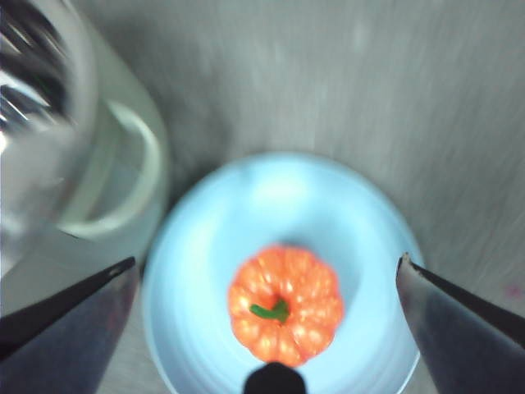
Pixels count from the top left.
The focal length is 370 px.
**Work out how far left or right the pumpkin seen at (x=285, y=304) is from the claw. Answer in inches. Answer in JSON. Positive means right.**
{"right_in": 0.4}

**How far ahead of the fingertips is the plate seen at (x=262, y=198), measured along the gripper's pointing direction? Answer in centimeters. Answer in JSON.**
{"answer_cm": 17.0}

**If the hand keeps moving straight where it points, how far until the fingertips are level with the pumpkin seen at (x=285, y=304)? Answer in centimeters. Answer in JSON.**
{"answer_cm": 7.3}

